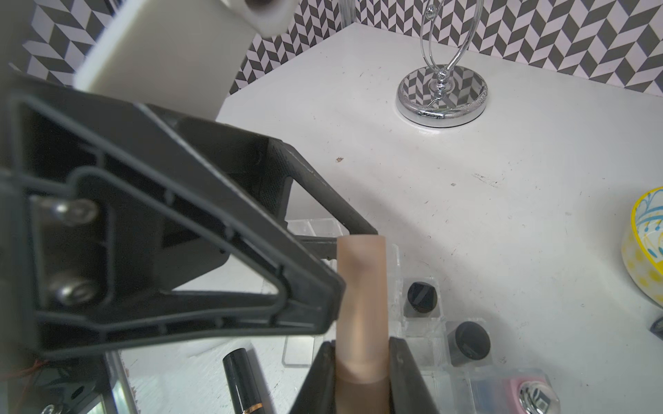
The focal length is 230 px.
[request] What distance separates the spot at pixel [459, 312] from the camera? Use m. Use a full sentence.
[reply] The distance from the camera to the spot at pixel [459, 312] is 0.218 m.
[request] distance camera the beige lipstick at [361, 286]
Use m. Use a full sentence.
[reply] The beige lipstick at [361, 286] has a depth from the camera of 0.082 m.
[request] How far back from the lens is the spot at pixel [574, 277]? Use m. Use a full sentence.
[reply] The camera sees the spot at pixel [574, 277] at a depth of 0.223 m.
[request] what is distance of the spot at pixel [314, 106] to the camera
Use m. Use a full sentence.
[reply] From the viewpoint of this photo, the spot at pixel [314, 106] is 0.426 m away.
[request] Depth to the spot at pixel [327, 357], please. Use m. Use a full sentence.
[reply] The spot at pixel [327, 357] lies at roughly 0.079 m from the camera.
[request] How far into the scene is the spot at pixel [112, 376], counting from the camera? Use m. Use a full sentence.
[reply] The scene depth at the spot at pixel [112, 376] is 0.218 m.
